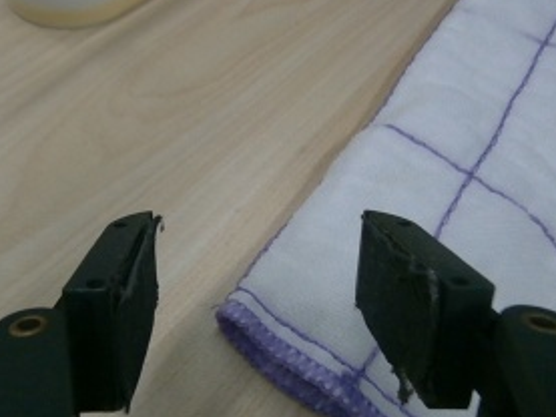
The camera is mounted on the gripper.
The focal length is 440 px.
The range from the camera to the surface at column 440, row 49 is 20.1 centimeters.
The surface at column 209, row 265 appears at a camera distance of 14.1 centimeters.
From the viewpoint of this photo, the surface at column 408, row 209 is 15.7 centimeters away.
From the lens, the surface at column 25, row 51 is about 18.1 centimeters away.
